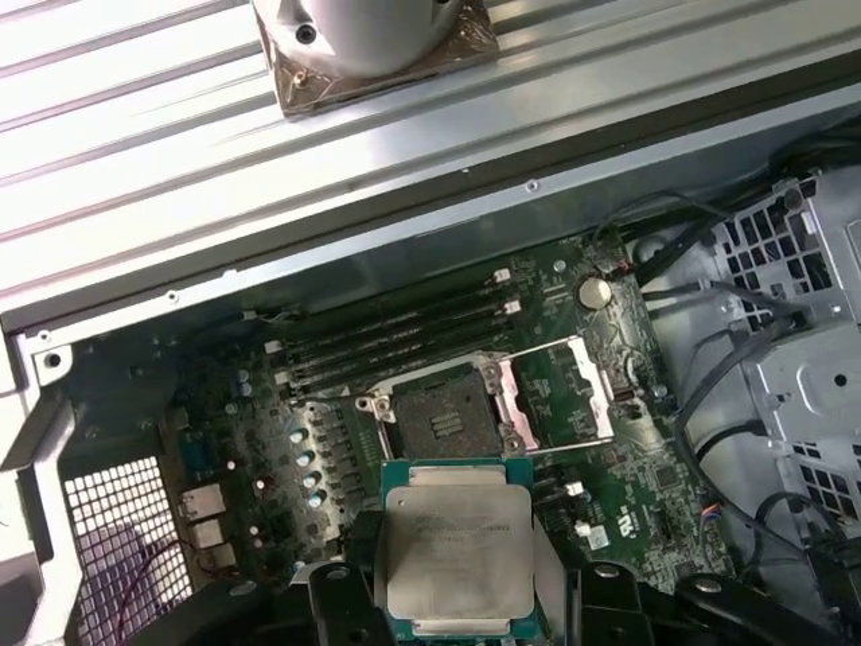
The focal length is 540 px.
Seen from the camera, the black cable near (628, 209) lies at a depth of 329 mm.
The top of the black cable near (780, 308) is 73 mm above the work surface.
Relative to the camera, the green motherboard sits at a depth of 339 mm.
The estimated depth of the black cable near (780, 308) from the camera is 296 mm.
